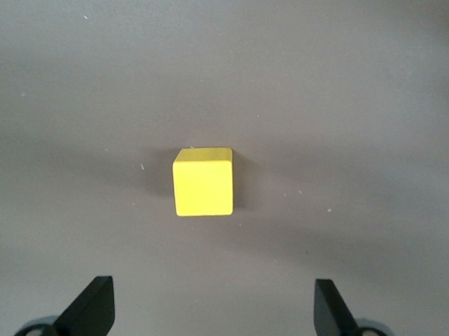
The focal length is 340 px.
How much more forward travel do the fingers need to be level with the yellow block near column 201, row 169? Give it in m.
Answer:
0.128 metres
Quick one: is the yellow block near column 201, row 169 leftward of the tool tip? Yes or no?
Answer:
yes
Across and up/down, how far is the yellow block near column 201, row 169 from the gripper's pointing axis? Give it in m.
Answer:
0.020 metres to the left, 0.039 metres up
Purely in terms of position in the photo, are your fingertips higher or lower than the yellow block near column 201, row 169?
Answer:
lower
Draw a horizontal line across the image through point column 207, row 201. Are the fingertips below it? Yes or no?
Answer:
yes
